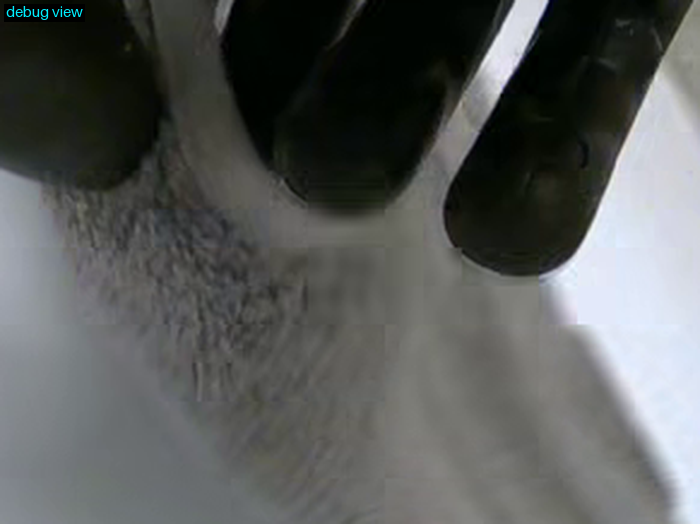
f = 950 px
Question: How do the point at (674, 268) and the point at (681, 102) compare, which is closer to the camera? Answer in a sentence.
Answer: Between the point at (674, 268) and the point at (681, 102), the one that comes first in depth is the point at (674, 268).

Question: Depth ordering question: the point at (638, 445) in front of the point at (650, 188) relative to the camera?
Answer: Yep.

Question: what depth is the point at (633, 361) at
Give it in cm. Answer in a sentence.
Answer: Seen from the camera, the point at (633, 361) lies at a depth of 45.7 centimeters.

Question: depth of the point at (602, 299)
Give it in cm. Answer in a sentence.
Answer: The range from the camera to the point at (602, 299) is 46.9 centimeters.

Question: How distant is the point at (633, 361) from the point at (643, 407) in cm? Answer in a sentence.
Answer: The actual distance between the point at (643, 407) and the point at (633, 361) is close to 2.6 centimeters.

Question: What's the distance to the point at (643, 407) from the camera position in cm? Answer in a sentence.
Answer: The image puts the point at (643, 407) at a depth of 43.8 centimeters.

